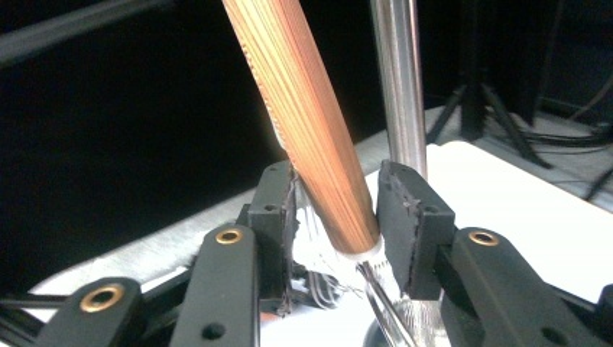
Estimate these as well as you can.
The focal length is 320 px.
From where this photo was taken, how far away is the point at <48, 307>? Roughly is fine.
4 feet from the camera.
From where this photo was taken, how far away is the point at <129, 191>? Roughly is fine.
4 feet from the camera.
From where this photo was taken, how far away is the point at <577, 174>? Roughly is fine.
4 feet from the camera.
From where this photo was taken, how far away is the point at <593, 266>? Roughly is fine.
1 foot from the camera.
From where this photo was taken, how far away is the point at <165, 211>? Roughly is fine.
4 feet from the camera.
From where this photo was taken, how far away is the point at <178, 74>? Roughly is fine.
4 feet from the camera.
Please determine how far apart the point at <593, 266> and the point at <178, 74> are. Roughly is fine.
I get 4 feet.
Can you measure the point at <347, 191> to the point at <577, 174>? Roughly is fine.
It's about 5 feet.
